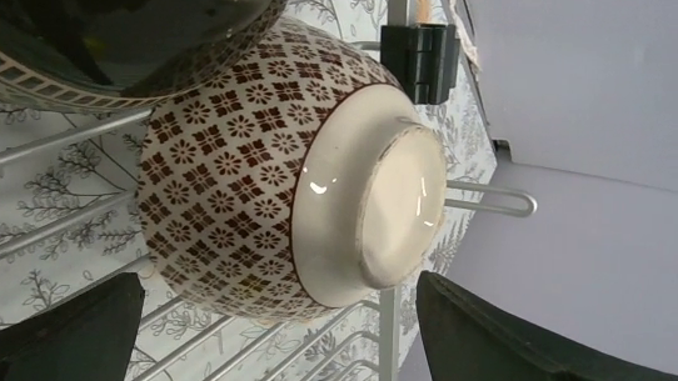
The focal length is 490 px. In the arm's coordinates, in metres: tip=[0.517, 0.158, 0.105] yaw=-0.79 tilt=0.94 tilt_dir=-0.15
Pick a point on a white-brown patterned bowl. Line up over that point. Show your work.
White-brown patterned bowl: at (290, 191)
Going straight down, the gripper lands at: (277, 282)
Error right in the picture: about 0.001 m
Error up in the picture: about 0.029 m
Picture right, in the arm's axes = (cos(yaw), sin(yaw)) = (cos(-0.79), sin(-0.79)) = (0.704, -0.710)
Picture up, in the arm's axes = (-sin(yaw), cos(yaw)) = (0.710, 0.704)
Move = error right * picture right + error up * picture up = 0.001 * (0.704, -0.710) + 0.029 * (0.710, 0.704) = (0.021, 0.020) m
Goal = tip + move = (0.517, 0.158) + (0.021, 0.020) = (0.538, 0.178) m
Distance to move = sqrt(0.021^2 + 0.020^2) = 0.029 m
Lined up before moving (within 0.02 m)? 0.029 >= 0.02, so no
